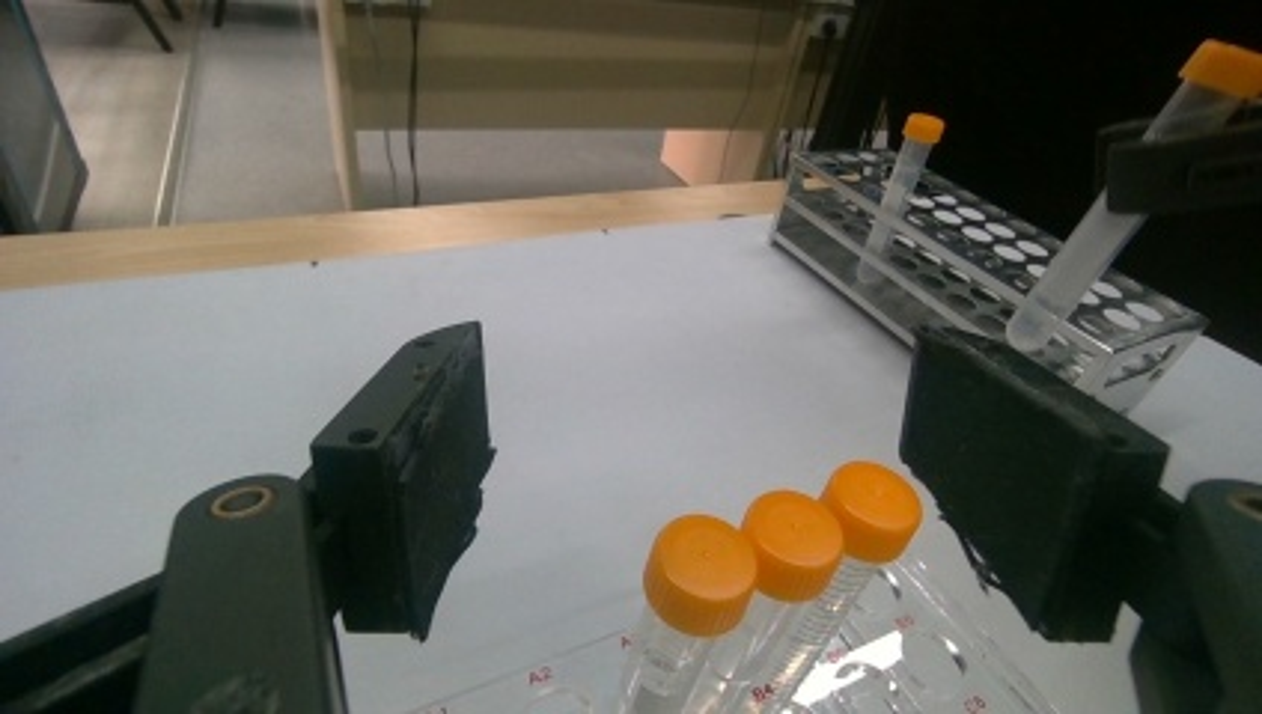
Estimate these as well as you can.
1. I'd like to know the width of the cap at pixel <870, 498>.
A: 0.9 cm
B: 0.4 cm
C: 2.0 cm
C: 2.0 cm
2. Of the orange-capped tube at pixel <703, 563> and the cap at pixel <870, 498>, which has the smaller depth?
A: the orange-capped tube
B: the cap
A: the orange-capped tube
